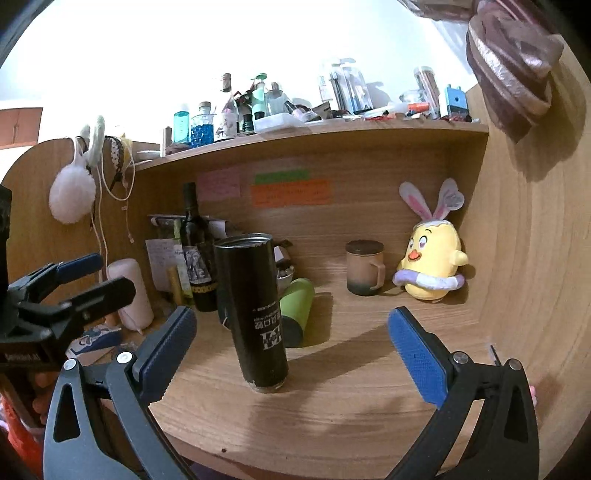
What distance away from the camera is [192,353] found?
0.35 m

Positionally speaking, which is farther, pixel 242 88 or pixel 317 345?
pixel 242 88

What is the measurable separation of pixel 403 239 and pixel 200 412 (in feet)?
1.88

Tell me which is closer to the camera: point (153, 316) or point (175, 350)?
point (175, 350)

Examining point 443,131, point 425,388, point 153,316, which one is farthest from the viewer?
point 153,316

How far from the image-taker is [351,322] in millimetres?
419

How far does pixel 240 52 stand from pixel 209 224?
1.805 feet

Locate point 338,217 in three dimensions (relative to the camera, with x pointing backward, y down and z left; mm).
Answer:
(-571, -70, -120)

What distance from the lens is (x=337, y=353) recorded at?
0.34 metres

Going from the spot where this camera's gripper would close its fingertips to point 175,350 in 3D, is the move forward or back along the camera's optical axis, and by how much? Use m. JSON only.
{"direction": "back", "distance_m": 0.046}

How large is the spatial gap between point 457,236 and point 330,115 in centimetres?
34.8

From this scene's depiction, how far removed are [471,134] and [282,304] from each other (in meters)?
0.47

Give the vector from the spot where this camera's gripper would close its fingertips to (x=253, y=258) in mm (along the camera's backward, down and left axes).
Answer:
(-88, -23, 37)

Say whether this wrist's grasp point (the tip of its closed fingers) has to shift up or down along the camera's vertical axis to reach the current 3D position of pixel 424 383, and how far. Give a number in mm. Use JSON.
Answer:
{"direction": "down", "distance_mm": 18}

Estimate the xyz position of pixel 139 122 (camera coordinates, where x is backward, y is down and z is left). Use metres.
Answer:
(-0.640, -0.468, 0.579)

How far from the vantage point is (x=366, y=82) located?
46.9cm

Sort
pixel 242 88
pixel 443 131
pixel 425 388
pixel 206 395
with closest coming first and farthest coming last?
pixel 425 388, pixel 206 395, pixel 443 131, pixel 242 88

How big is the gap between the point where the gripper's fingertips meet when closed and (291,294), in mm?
307

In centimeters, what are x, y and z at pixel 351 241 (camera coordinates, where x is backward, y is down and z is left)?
(-56.0, -0.8, -15.3)

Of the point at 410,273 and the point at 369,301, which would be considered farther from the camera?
the point at 369,301

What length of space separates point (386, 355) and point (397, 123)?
36.5cm

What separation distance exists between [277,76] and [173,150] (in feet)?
1.17

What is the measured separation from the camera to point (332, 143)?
1.362 ft

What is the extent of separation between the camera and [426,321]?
37.4 centimetres

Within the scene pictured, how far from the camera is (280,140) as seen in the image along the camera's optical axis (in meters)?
0.36

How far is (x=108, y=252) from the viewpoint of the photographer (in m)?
0.40

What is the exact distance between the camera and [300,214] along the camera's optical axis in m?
0.59
